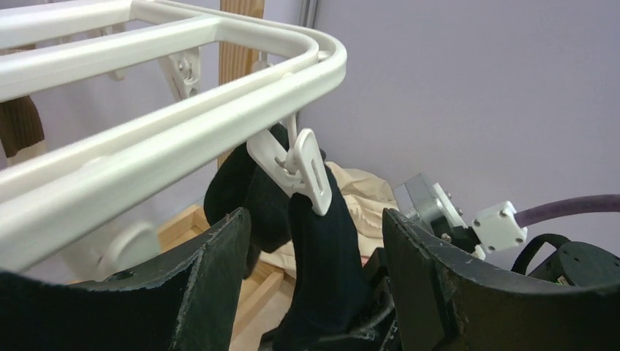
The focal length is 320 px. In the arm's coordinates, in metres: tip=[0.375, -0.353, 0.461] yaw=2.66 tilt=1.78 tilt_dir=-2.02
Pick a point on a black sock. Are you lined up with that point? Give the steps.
Black sock: at (332, 287)
Going straight down, the gripper lands at: (291, 322)
Gap right in the picture ≈ 0.019 m
Gap up in the picture ≈ 0.002 m
Picture right, in the arm's axes = (cos(yaw), sin(yaw)) = (cos(2.66), sin(2.66)) = (-0.886, 0.463)
Picture up, in the arm's axes = (-sin(yaw), cos(yaw)) = (-0.463, -0.886)
Move = gap right × picture right + gap up × picture up = 0.019 × (-0.886, 0.463) + 0.002 × (-0.463, -0.886) = (-0.018, 0.007) m
Target = tip + move = (0.375, -0.353) + (-0.018, 0.007) = (0.357, -0.346) m
Length of the move = √((-0.018)² + 0.007²) = 0.019 m
Lined up (within 0.02 m)? 0.019 < 0.02, so yes
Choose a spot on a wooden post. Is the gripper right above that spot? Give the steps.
Wooden post: at (237, 56)
Going straight down, the gripper lands at: (291, 322)
Gap right in the picture ≈ -0.083 m
Gap up in the picture ≈ 0.248 m
Picture right, in the arm's axes = (cos(yaw), sin(yaw)) = (cos(2.66), sin(2.66)) = (-0.886, 0.463)
Picture up, in the arm's axes = (-sin(yaw), cos(yaw)) = (-0.463, -0.886)
Move = gap right × picture right + gap up × picture up = -0.083 × (-0.886, 0.463) + 0.248 × (-0.463, -0.886) = (-0.041, -0.258) m
Target = tip + move = (0.375, -0.353) + (-0.041, -0.258) = (0.334, -0.611) m
Length of the move = √((-0.041)² + (-0.258)²) = 0.261 m
Lined up (within 0.02 m)? 0.261 ≥ 0.02, so no
